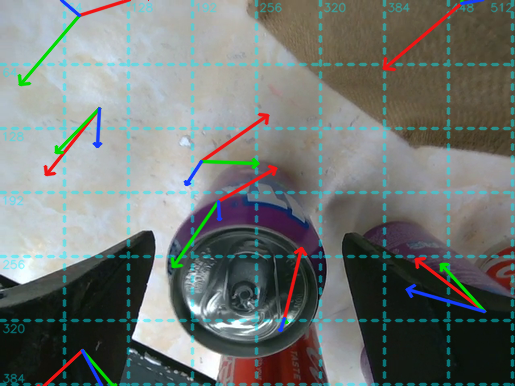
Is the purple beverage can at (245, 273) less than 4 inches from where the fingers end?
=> yes
